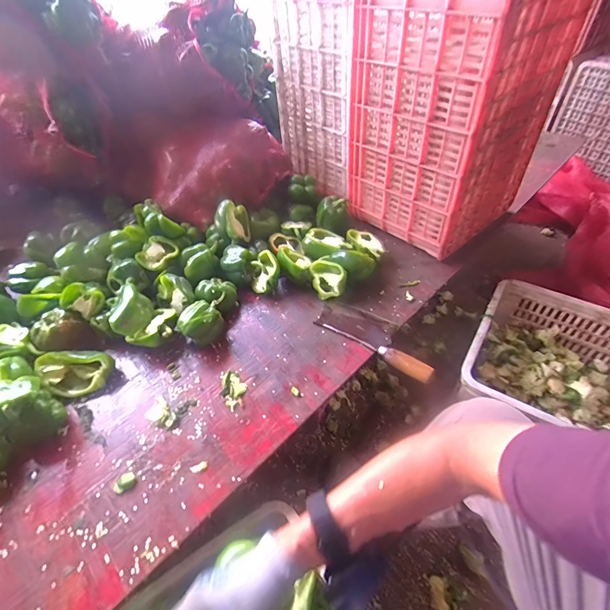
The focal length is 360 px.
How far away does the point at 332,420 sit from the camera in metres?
0.964

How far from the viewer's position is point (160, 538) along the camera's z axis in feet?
1.574

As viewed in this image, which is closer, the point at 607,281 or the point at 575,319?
the point at 575,319

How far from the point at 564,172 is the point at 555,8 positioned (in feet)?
2.789

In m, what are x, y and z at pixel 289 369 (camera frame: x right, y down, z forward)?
(-0.029, 0.119, 0.666)

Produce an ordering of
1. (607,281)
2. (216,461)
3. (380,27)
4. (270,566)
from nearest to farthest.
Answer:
(270,566) → (216,461) → (380,27) → (607,281)

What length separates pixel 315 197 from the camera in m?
0.950

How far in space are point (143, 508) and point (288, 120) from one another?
0.995 metres

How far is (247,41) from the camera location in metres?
0.978

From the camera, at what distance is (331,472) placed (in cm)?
88.0

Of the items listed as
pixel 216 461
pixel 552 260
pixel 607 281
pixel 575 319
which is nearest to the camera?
pixel 216 461

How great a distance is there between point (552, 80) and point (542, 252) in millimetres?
610

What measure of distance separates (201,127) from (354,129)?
42.5 cm

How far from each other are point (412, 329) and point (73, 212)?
3.563 ft

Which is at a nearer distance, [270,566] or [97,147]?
[270,566]

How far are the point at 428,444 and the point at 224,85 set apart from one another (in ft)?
3.183

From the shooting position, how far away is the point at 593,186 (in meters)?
1.404

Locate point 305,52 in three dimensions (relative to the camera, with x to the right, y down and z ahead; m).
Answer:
(0.001, -0.625, 0.888)

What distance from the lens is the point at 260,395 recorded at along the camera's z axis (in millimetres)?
630

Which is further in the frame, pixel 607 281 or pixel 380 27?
pixel 607 281

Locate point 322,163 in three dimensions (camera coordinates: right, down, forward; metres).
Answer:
(0.050, -0.397, 1.010)

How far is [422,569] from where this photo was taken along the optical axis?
74.6 cm

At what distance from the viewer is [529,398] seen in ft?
2.741
